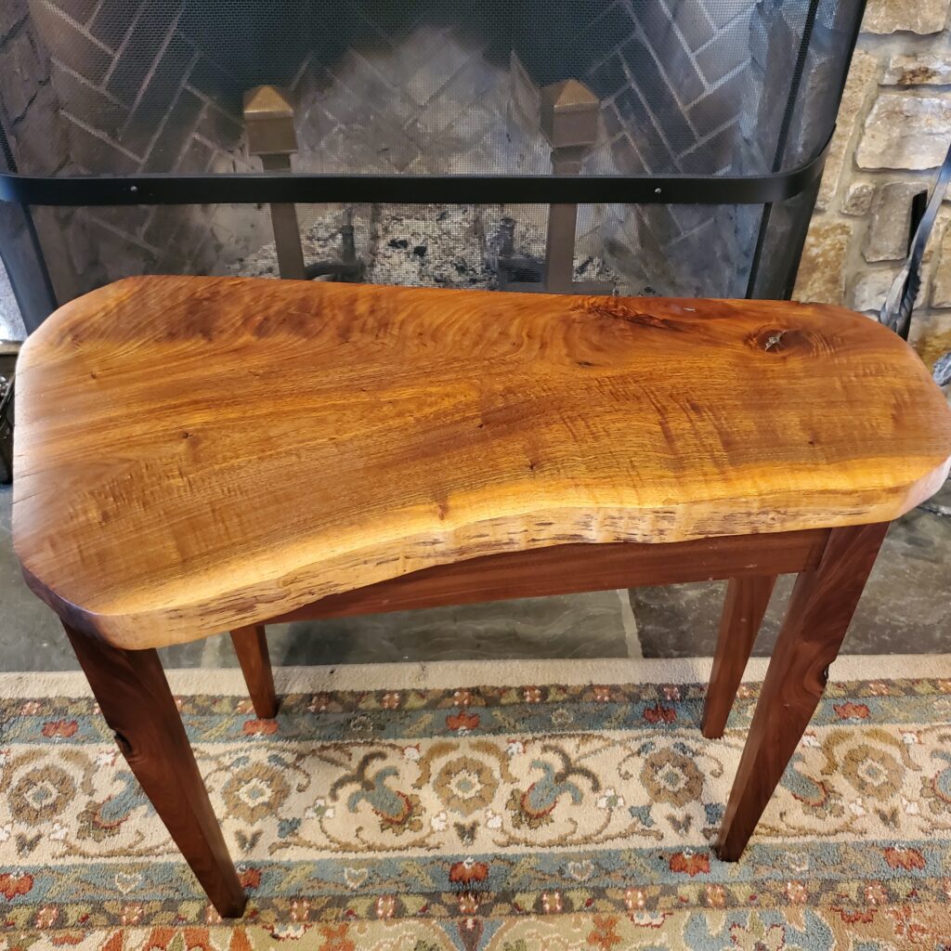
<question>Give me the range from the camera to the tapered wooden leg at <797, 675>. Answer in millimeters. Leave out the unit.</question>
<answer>1522</answer>
